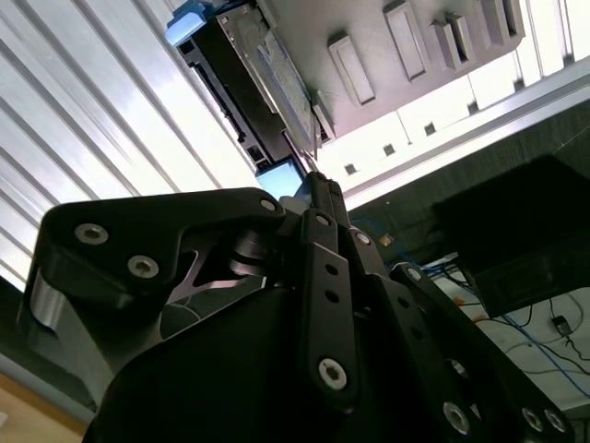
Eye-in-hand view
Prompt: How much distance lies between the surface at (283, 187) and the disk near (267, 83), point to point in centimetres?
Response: ~5.0 cm.

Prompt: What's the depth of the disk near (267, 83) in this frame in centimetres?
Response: ~17.0 cm.

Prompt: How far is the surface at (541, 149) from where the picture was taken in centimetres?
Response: ~119.0 cm.

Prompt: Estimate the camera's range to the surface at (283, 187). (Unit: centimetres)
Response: ~18.5 cm.

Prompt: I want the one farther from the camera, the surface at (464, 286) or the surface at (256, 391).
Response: The surface at (464, 286).

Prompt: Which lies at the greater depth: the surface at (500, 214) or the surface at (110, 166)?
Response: The surface at (500, 214).

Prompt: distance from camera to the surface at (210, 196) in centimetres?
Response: ~10.3 cm.

